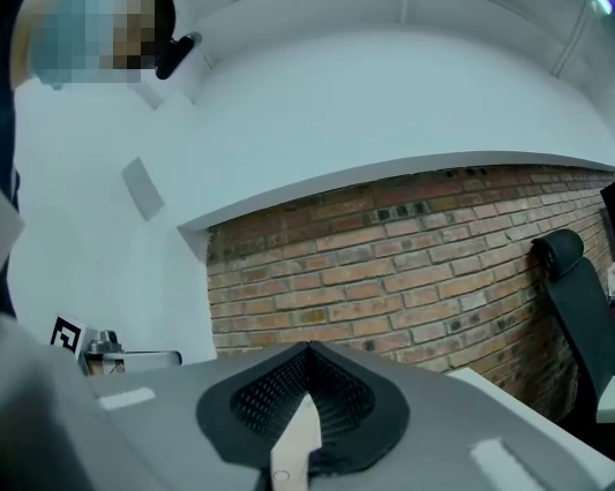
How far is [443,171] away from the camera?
1.822 ft

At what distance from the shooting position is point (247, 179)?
55.4cm

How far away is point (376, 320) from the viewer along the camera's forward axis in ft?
1.604

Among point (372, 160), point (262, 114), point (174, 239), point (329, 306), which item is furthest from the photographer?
point (262, 114)

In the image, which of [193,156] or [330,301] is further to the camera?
[193,156]

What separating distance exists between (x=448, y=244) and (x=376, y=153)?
380 mm

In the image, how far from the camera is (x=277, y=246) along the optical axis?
2.083 feet

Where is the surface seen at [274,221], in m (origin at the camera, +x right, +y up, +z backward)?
(-0.129, 0.092, -0.665)

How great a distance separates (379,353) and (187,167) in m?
1.034

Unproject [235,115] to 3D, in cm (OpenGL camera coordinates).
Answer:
(-33.3, 61.1, -68.8)

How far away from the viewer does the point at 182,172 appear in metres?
0.651

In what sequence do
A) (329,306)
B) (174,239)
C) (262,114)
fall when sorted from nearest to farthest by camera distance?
(329,306) < (174,239) < (262,114)

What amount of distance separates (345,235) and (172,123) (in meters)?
0.964

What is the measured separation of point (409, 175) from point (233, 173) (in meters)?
0.643

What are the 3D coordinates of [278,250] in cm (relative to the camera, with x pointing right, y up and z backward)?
(-10.5, -1.8, -63.0)

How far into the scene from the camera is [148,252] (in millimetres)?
536

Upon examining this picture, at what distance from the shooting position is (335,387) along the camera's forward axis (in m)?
0.066

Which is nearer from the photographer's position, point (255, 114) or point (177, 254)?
point (177, 254)

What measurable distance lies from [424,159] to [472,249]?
13.62 inches

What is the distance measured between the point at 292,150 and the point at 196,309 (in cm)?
67.8

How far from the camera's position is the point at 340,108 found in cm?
55.3

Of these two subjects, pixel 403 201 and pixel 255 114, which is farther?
pixel 255 114

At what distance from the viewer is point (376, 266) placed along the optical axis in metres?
0.534
